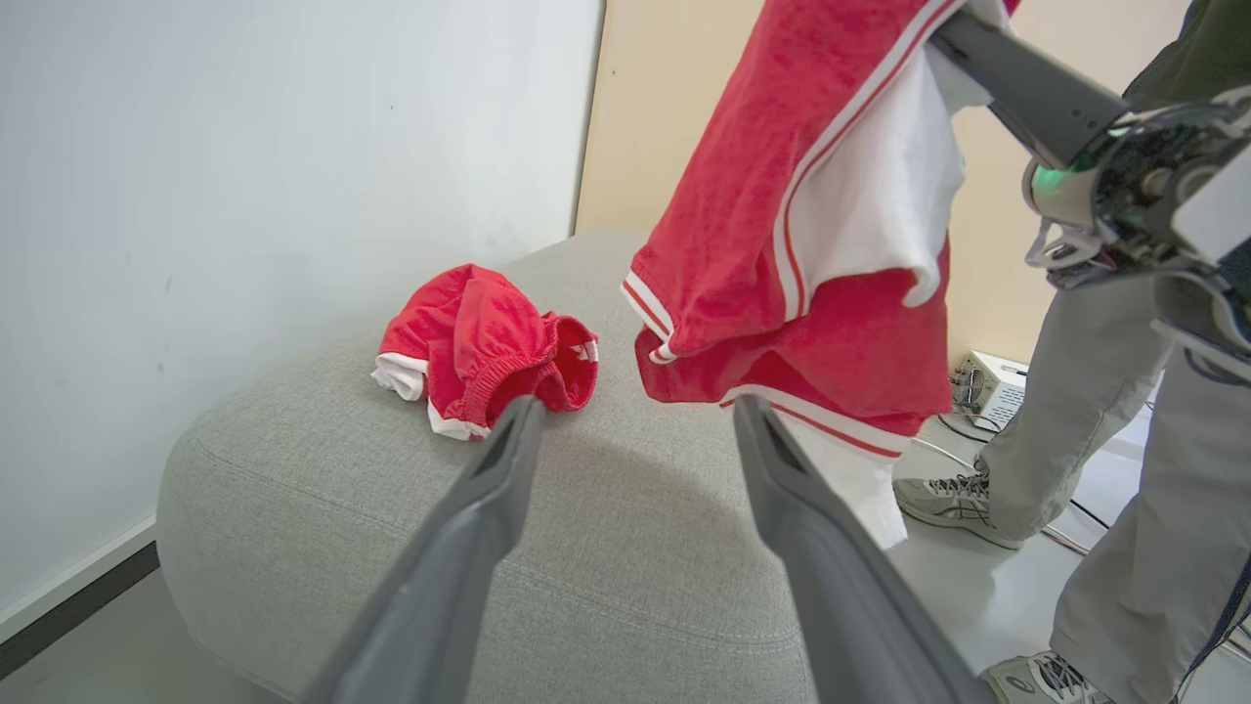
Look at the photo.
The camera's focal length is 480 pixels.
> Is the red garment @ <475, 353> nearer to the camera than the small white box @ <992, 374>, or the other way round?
The red garment.
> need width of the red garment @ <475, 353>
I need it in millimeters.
161 mm.
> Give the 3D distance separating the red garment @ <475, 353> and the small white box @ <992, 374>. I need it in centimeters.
161.7 cm.
